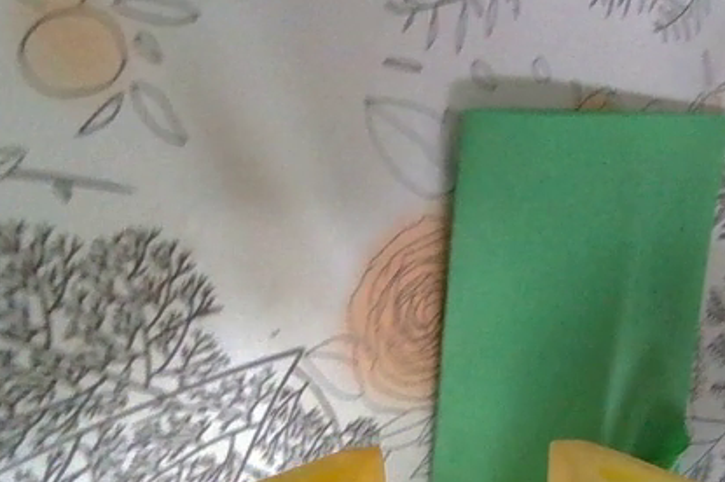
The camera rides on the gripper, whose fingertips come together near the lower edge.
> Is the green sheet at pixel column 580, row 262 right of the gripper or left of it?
The answer is right.
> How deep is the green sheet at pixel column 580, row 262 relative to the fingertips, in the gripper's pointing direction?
I'd say 2.8 inches.
